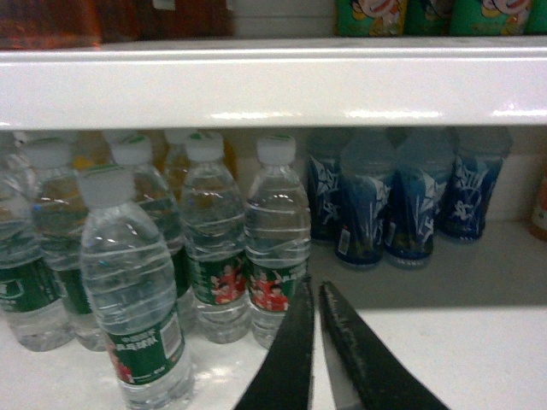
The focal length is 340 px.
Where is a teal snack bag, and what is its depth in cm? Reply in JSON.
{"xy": [360, 17], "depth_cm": 37.6}
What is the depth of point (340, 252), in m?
0.478
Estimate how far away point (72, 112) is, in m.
0.145
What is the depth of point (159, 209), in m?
0.306
